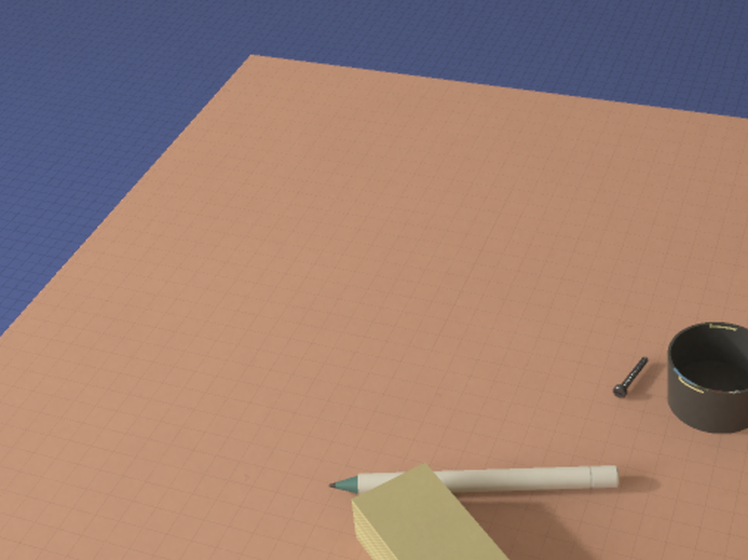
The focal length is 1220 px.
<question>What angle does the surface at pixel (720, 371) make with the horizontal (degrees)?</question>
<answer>0</answer>
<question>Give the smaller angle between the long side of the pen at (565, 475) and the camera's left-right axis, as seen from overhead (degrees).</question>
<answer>1</answer>
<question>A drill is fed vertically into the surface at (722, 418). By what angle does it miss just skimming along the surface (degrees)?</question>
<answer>4</answer>
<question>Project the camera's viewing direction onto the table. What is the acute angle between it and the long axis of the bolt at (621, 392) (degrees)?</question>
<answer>39</answer>
